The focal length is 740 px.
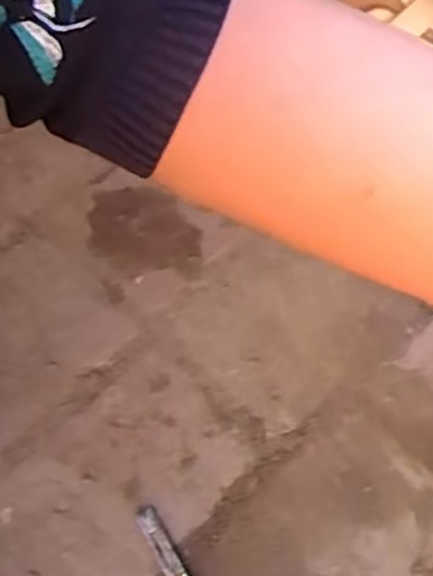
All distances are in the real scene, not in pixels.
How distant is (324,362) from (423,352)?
6.5 cm

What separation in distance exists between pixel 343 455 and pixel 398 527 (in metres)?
0.052

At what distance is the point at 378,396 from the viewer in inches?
18.57

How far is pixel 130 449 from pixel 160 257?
0.141m

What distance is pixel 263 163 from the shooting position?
0.214 m

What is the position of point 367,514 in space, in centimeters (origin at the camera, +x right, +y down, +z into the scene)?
(9.0, 13.6, 43.9)

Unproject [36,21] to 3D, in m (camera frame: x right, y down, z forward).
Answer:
(-0.049, -0.072, 0.201)

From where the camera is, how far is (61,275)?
0.529m

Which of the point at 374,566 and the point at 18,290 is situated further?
the point at 18,290

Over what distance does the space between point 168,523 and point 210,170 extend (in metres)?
0.284

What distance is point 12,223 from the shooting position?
0.550 metres

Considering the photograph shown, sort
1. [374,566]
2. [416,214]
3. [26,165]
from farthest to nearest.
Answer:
[26,165] → [374,566] → [416,214]

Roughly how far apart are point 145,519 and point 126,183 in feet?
0.834

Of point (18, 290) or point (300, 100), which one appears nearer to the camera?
point (300, 100)

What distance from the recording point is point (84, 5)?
7.84 inches

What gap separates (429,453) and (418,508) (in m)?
0.035

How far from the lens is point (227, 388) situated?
19.02 inches

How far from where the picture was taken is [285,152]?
8.27 inches

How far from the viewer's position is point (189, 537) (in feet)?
1.441

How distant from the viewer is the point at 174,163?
0.224 m

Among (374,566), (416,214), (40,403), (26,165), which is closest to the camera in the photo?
(416,214)

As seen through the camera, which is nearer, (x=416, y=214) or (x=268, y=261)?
(x=416, y=214)

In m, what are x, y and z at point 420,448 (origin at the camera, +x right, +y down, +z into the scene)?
(0.126, 0.100, 0.455)
